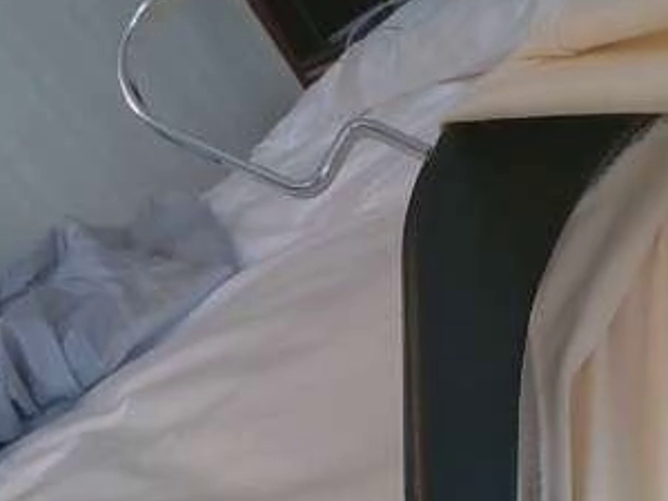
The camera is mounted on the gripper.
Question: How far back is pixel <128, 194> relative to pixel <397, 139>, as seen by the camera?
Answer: approximately 2367 mm

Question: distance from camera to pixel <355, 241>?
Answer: approximately 702 mm

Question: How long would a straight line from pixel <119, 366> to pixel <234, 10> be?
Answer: approximately 2809 mm

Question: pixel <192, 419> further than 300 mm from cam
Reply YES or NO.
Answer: YES

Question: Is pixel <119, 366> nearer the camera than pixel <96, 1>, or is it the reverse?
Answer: pixel <119, 366>

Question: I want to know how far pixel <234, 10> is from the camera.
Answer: approximately 3436 mm

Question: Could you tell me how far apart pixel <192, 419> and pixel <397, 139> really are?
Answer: approximately 401 mm

